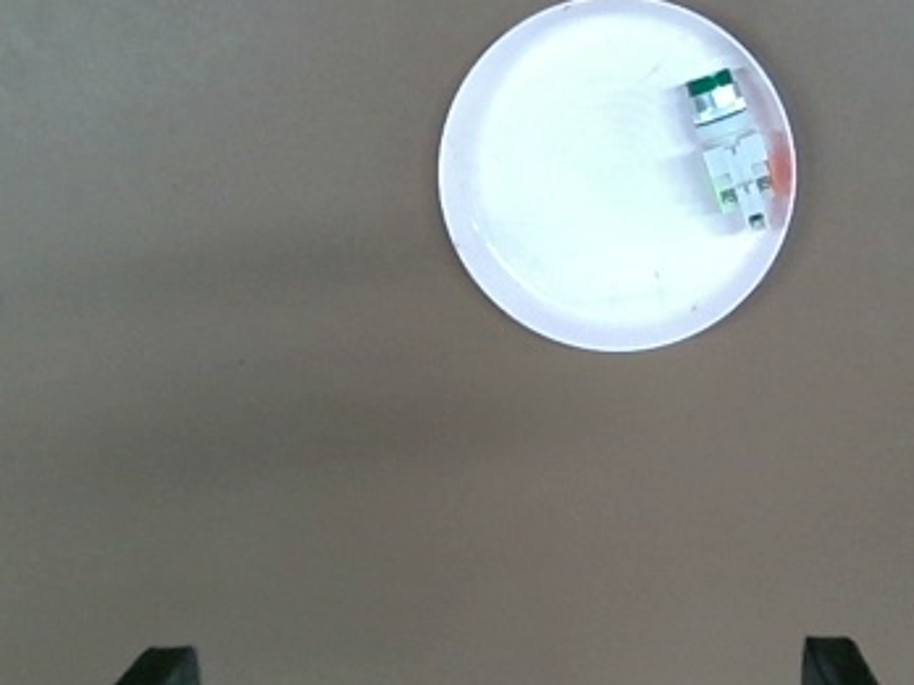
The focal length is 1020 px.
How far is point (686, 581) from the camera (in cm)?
58.3
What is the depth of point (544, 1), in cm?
52.3
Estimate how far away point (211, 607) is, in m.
0.610
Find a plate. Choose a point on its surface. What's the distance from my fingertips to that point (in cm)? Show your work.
Where the fingertips would meet: pixel (508, 663), depth ≈ 16.4 cm
Plate: pixel (584, 216), depth ≈ 54.2 cm
Ahead = object depth - fingertip depth = 54.2 - 16.4 = 37.8 cm
Right of the fingertips ≈ 1.6 cm
Down from the fingertips ≈ -9.6 cm
Total distance = sqrt(ahead^2 + right^2 + down^2) = sqrt(37.8^2 + 1.6^2 + (-9.6)^2) = 39.0 cm
